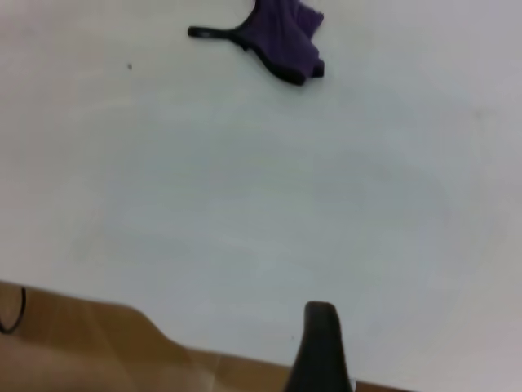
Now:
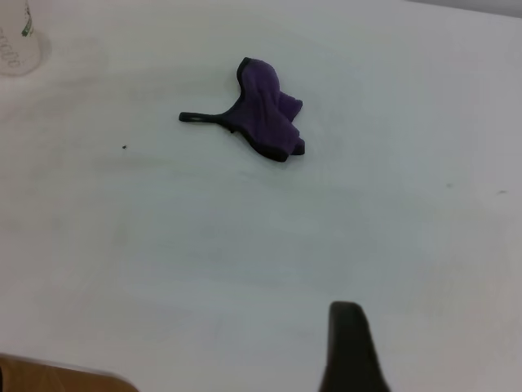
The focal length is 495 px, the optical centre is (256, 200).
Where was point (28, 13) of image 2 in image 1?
out of view
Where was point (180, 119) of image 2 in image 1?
[189, 34]
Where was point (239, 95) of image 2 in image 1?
[254, 6]
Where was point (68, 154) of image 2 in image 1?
[69, 74]
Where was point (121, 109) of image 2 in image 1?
[124, 23]
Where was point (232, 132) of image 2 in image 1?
[245, 50]
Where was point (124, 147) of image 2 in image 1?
[129, 66]
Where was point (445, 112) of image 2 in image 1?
[482, 27]
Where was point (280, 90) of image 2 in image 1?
[300, 1]
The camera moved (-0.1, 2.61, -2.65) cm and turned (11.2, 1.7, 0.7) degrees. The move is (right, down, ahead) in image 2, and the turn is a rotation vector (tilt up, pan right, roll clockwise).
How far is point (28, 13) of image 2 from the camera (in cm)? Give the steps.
Same point in image 1: out of view, so can't triangulate
Depth ≈ 59.1 cm
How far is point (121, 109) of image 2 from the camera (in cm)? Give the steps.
Same point in image 1: (124, 23)
Lens distortion: small
Without the rotation = (124, 23) rotated by (-11.2, -1.7, -0.7) degrees = (113, 127)
Disparity in y = 127 − 109 = 18 px
Pixels from centre = 127 − 200 = -73 px
Depth = (focal length × move down − pixels from centre × move ahead) ÷ disparity = (495 × 2.61 − (-73) × (-2.65)) ÷ 18 = (1291.95 − 193.45) ÷ 18 = 1098.5 ÷ 18 = 61.0 cm
